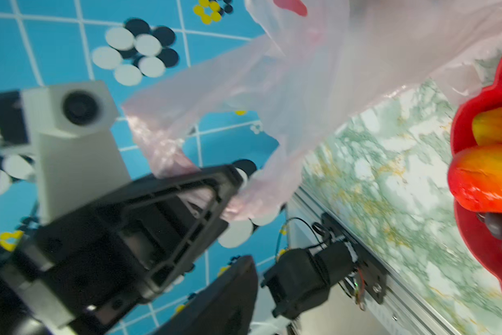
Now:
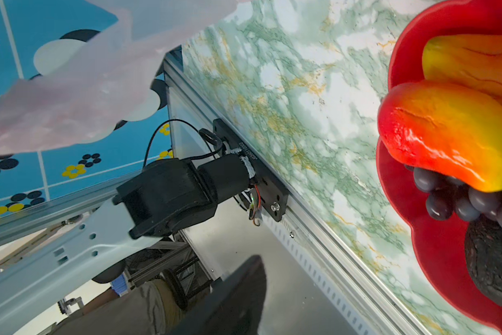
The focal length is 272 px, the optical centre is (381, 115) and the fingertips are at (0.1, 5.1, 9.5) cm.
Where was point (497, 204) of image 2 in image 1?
out of view
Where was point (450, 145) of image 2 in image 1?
[499, 187]
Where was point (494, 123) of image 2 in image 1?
out of view
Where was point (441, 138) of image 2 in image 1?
[492, 183]
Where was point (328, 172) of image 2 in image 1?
[419, 245]
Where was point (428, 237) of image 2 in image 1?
out of view
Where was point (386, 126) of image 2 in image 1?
[453, 183]
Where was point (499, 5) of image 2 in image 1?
out of view
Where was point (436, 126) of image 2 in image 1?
[486, 175]
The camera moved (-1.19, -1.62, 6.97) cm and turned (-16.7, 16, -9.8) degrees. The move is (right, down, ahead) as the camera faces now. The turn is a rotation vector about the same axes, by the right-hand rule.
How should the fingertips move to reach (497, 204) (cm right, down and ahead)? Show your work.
Same point in image 1: out of view, so can't triangulate
Estimated depth: about 14.8 cm
Right of the camera: about 6.3 cm
Down from the camera: about 4.5 cm
From the fingertips = (right, down, depth) - fingertips = (6.3, 4.5, 14.8) - (0.1, 5.1, 9.5) = (6.2, -0.6, 5.3) cm
Between the fingers? no
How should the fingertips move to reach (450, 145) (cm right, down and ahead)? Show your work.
Same point in image 1: (499, 187)
Lens distortion: small
Corrected for the turn = (499, 187) rotated by (16.7, -16, 9.8) degrees = (408, 115)
Shift in x = 408 - 450 = -42 px
Pixels from centre = 408 - 381 = 27 px
Depth = (focal length * move right - pixels from centre * move ahead) / shift = (272 * (-1.19) - 27 * 6.97) / (-42) = (-323.68 - 188.19) / (-42) = -511.87 / (-42) = 12.2 cm
Right of the camera = (x - centre x) * depth / focal length = (450 - 381) * 12.2 / 272 = 3.1 cm
Down from the camera = (y - centre y) * depth / focal length = (145 - 115) * 12.2 / 272 = 1.3 cm
From the fingertips = (right, down, depth) - fingertips = (3.1, 1.3, 12.2) - (0.1, 5.1, 9.5) = (3.0, -3.8, 2.7) cm
Between the fingers? no
